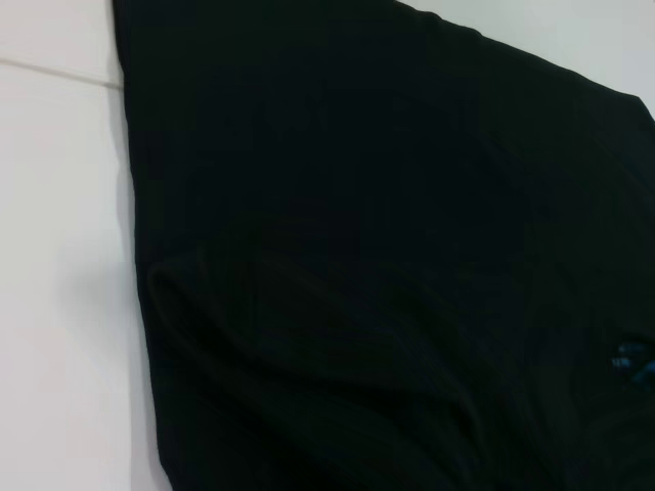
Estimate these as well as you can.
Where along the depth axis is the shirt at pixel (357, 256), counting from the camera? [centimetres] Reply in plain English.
Along the camera's viewing axis, the shirt at pixel (357, 256) is 28.8cm out.

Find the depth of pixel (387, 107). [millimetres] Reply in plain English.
The z-distance from the camera to pixel (387, 107) is 380mm.

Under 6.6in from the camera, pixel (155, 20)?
no

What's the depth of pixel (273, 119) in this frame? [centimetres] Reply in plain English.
The depth of pixel (273, 119) is 32.1cm.

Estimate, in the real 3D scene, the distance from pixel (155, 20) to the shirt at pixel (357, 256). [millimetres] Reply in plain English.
As the crow flies, pixel (155, 20) to the shirt at pixel (357, 256) is 155mm.

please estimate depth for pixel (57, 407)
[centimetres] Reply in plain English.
Pixel (57, 407) sits 18.5cm from the camera.

